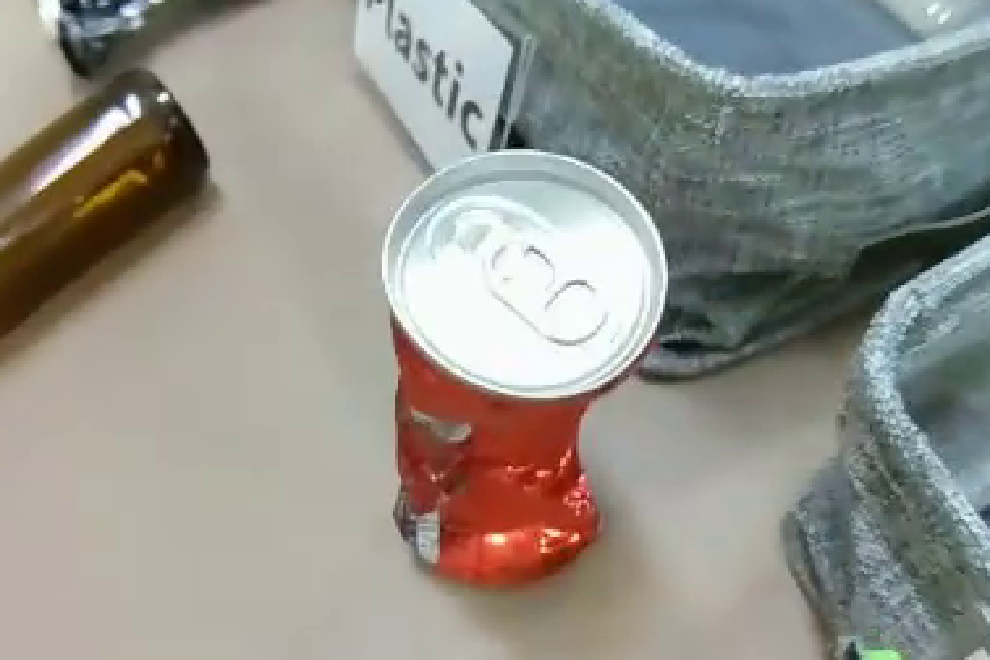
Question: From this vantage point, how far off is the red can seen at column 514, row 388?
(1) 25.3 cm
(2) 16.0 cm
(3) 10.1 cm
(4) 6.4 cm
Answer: 2

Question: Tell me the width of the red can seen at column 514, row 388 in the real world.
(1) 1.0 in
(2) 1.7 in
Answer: 2

